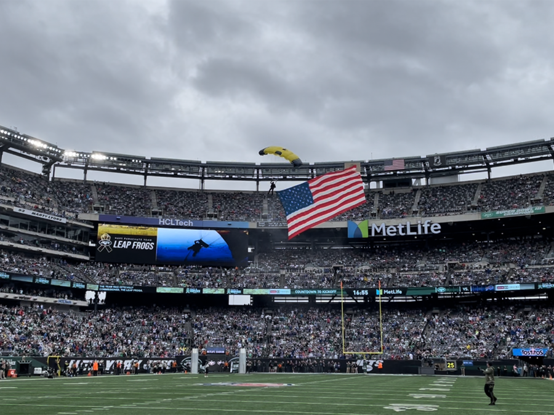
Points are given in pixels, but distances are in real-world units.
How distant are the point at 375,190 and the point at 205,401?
57992mm

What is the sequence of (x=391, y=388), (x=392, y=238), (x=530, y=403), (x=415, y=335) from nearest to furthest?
(x=530, y=403) → (x=391, y=388) → (x=415, y=335) → (x=392, y=238)

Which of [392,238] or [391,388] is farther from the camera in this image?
[392,238]

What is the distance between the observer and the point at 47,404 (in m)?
16.2

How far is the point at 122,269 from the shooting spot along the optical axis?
2564 inches

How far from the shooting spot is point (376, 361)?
51.7m

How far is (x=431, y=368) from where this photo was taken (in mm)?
49652

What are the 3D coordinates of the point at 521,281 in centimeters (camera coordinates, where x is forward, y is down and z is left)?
(5628, 738, -2423)

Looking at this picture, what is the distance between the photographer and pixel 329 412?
46.0 feet

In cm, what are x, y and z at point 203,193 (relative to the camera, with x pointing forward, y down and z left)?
(7444, -178, 967)

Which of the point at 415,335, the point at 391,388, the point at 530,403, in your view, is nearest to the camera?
the point at 530,403

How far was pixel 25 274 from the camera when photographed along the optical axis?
55184 mm

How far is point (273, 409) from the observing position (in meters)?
14.9

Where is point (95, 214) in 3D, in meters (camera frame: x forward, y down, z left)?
(65.11, 0.85, 20.94)

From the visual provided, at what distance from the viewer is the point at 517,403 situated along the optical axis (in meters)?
17.7

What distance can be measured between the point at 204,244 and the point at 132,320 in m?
11.8

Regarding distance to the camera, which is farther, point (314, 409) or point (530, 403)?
point (530, 403)

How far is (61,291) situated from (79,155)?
642 inches

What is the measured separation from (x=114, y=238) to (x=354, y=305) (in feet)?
93.7

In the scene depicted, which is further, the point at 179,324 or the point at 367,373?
the point at 179,324

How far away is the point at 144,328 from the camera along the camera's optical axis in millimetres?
59504

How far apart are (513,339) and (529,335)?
144 centimetres

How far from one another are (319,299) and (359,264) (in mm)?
6489
